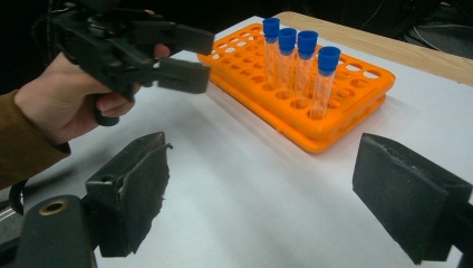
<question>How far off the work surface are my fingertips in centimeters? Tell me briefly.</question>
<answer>The tips are 13 centimetres up.</answer>
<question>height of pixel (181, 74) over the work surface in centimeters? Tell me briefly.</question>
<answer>It's 12 centimetres up.</answer>
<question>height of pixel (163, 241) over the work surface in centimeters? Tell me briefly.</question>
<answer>Its height is 0 centimetres.</answer>
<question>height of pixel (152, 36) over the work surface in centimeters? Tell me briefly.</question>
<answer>It's 13 centimetres up.</answer>
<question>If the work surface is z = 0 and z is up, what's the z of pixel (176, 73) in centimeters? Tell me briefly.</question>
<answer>Its height is 12 centimetres.</answer>
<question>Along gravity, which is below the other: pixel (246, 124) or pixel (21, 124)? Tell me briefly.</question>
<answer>It's pixel (246, 124).</answer>
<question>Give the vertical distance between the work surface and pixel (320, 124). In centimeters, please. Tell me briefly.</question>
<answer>Its height is 5 centimetres.</answer>
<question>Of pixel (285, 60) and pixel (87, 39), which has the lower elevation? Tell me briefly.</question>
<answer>It's pixel (285, 60).</answer>
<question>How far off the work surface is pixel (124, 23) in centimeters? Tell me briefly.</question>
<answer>Its height is 14 centimetres.</answer>
